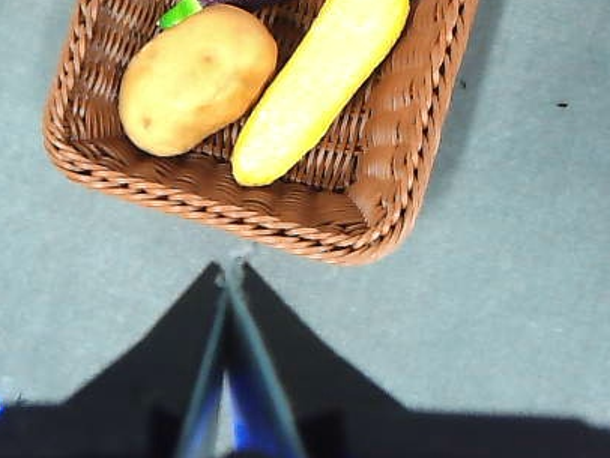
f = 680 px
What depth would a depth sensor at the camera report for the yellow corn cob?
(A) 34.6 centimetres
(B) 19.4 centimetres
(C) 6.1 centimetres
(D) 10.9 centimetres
(A) 34.6 centimetres
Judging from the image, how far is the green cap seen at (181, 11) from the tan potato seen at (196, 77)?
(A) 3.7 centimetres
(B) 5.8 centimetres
(B) 5.8 centimetres
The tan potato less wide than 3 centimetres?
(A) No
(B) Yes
(A) No
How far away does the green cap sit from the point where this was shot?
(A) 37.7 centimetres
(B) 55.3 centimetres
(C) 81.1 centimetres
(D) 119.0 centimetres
(A) 37.7 centimetres
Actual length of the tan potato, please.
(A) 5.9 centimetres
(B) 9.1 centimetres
(B) 9.1 centimetres
